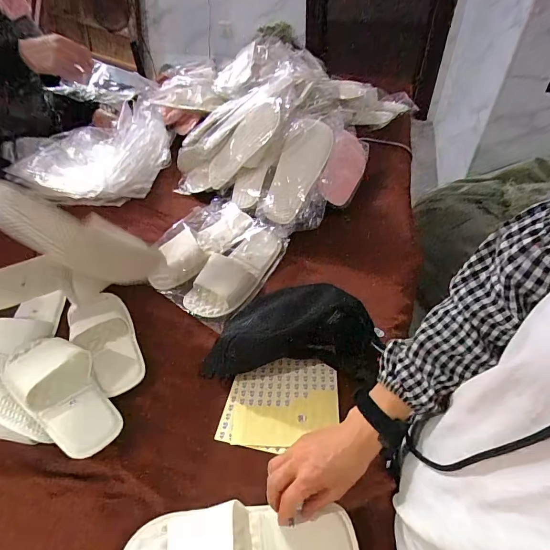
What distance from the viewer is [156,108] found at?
107.2cm

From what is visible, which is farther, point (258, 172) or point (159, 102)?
point (159, 102)

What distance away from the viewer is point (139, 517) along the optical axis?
0.48 m

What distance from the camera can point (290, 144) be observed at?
0.77 m

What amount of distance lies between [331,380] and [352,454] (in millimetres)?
167

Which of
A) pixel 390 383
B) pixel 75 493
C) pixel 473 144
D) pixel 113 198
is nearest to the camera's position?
pixel 390 383

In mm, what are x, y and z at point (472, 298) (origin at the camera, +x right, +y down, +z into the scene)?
(204, 24, 381)

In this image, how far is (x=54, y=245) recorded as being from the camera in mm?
566

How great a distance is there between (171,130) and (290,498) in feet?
3.48

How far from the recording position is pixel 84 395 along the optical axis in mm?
549

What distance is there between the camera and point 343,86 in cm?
102.6

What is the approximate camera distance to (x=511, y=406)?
26.5 centimetres

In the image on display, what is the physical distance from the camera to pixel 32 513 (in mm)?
488

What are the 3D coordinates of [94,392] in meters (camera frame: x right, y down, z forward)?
(-0.273, 0.178, 0.557)

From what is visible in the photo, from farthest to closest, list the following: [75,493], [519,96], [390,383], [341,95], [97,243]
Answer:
[519,96] → [341,95] → [97,243] → [75,493] → [390,383]

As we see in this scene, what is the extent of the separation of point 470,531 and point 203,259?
57.5 centimetres

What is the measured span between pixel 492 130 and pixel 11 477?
1.79 meters

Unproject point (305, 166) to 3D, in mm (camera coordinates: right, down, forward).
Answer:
(65, -229, 779)

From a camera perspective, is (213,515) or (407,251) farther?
(407,251)

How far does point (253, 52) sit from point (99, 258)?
2.592ft

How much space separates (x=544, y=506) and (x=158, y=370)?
52.1 centimetres

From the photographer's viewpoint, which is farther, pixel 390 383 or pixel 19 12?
pixel 19 12

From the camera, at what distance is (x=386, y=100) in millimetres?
1166
